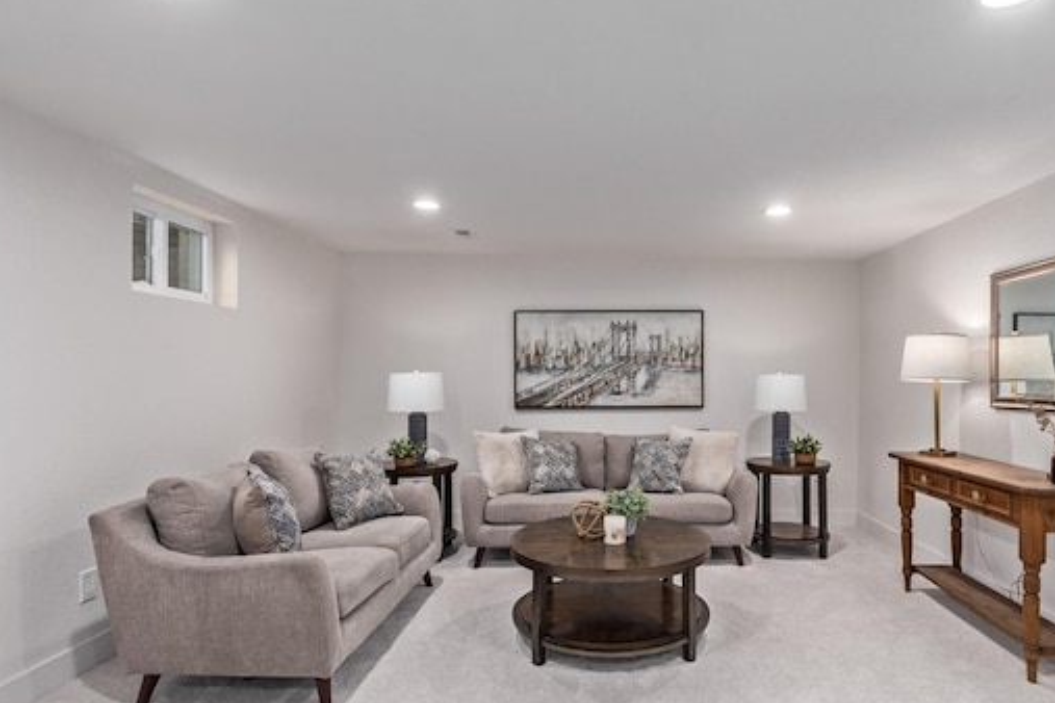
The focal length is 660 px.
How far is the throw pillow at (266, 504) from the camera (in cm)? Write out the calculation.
Endpoints: (254, 464), (254, 554)
Physical size ≈ 39.3 cm
Size in the image = 554 - 464 = 90 px
Depth = focal length × physical size / size in the image = 660 × 39.3 / 90 = 288.2 cm
